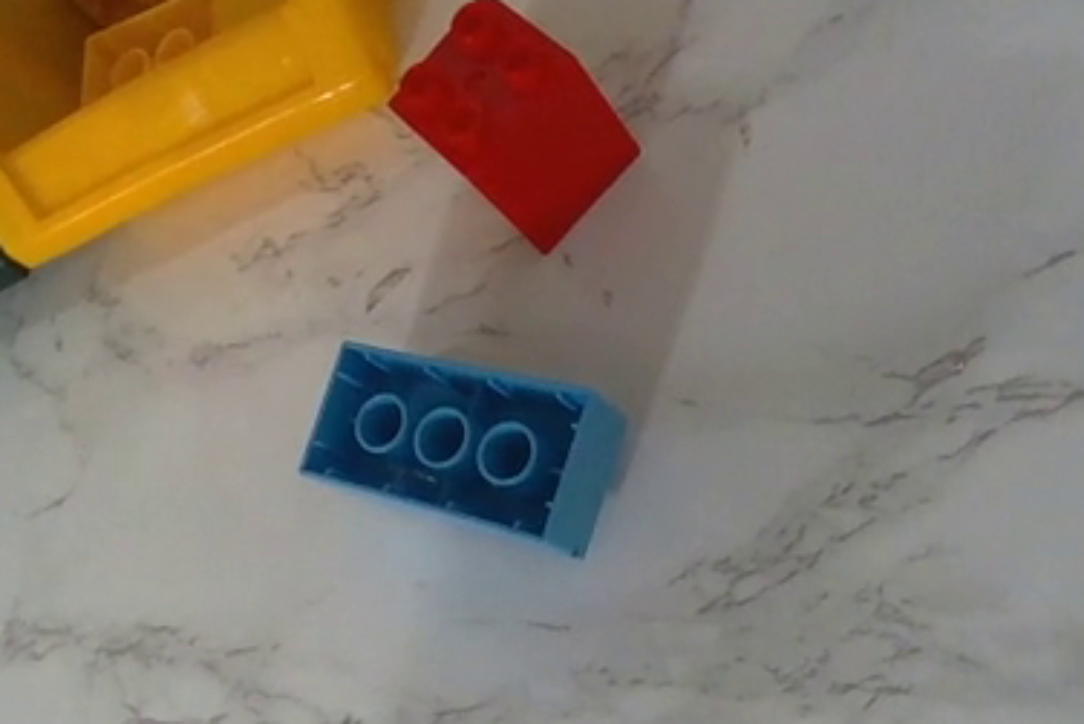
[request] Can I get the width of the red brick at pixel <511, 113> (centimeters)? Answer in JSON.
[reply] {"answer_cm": 3.1}
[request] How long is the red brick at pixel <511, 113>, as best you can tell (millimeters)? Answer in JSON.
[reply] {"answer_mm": 48}
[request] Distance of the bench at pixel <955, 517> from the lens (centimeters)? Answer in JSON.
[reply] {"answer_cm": 20.2}
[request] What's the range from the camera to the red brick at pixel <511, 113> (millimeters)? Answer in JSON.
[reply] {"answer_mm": 225}
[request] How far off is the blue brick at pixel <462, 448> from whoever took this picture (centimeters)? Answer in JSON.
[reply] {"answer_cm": 23.2}
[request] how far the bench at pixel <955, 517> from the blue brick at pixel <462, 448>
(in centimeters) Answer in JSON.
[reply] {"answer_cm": 9.3}
